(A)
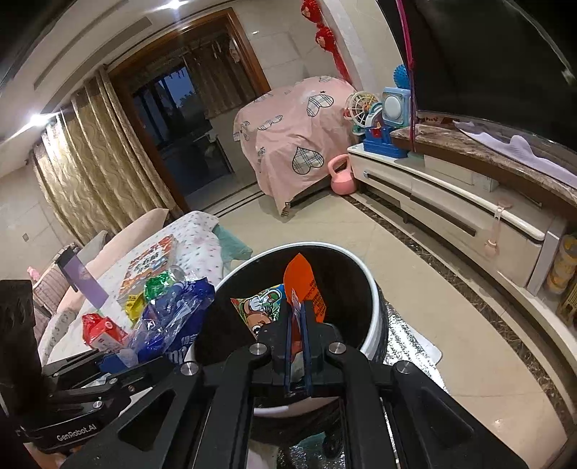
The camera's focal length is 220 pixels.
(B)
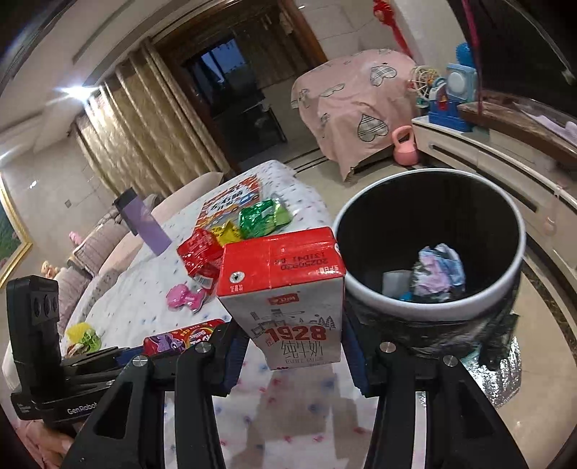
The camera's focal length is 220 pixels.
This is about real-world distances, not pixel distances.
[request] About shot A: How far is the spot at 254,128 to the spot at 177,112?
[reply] 227 cm
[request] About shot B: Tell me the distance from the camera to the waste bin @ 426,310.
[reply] 12 cm
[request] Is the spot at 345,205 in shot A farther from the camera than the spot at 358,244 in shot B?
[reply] Yes
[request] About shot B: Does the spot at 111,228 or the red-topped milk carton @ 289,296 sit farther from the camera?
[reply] The spot at 111,228
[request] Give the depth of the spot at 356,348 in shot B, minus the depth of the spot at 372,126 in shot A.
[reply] -91 cm
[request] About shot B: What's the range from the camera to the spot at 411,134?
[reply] 116 cm
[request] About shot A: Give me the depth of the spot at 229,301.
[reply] 27 cm
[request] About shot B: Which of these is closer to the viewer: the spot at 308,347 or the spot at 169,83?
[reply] The spot at 308,347
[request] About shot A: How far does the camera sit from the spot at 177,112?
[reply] 272 cm
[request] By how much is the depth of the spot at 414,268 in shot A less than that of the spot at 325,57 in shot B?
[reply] 80 cm
